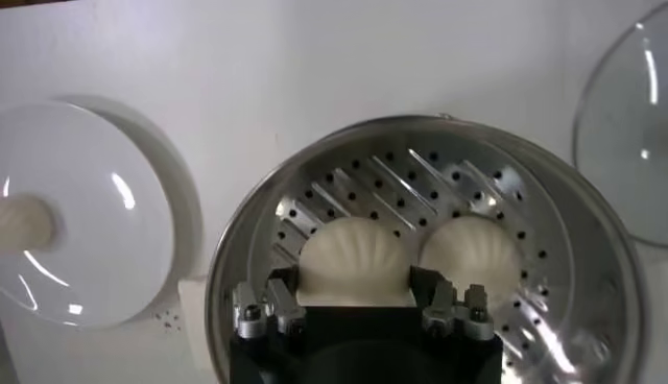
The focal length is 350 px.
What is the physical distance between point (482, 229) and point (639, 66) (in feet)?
0.991

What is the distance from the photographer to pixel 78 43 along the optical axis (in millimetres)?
432

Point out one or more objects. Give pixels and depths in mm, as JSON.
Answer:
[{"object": "steamed baozi", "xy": [355, 261], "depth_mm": 222}]

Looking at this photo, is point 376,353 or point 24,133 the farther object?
point 24,133

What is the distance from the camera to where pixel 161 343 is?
0.519m

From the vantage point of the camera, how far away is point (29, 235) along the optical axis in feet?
1.551

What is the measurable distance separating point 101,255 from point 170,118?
0.226m

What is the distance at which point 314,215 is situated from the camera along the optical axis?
0.299m

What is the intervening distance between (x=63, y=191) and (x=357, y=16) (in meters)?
0.456

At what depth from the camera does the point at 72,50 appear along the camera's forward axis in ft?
1.428

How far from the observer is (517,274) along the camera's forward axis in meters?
0.265

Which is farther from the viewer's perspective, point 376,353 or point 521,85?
point 521,85

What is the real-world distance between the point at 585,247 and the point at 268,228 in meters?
0.248

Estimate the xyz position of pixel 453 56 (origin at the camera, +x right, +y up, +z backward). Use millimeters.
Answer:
(133, 160, -397)

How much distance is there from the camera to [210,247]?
47.7cm

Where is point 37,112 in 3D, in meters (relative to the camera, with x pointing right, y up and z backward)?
(-0.384, 0.107, -0.438)

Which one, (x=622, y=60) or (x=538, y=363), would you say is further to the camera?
(x=622, y=60)

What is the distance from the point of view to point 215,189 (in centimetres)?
45.8
